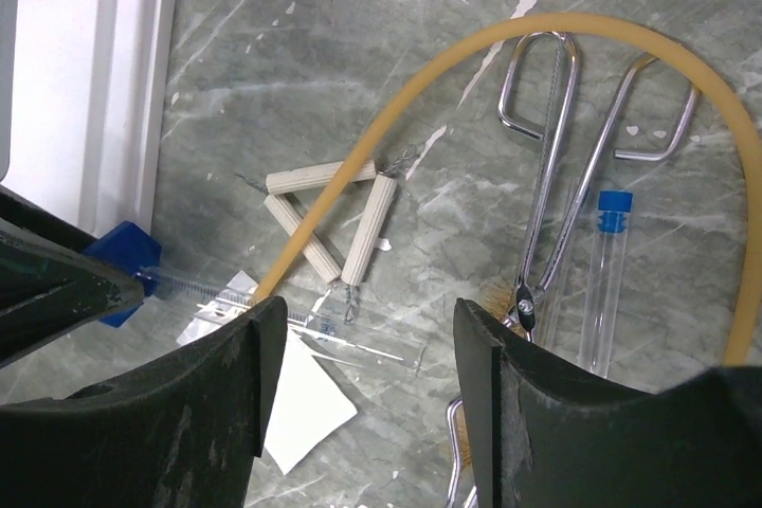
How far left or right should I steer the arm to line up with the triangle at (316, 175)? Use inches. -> Left by 1.1 inches
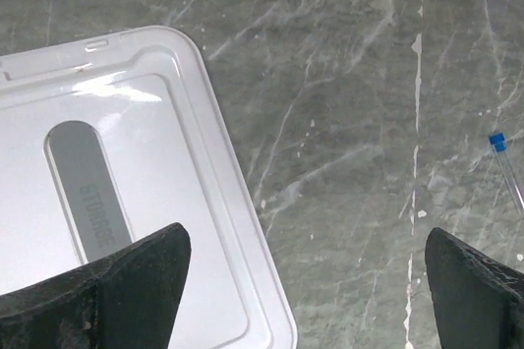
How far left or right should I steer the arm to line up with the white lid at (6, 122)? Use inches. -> Left by 8.7 inches
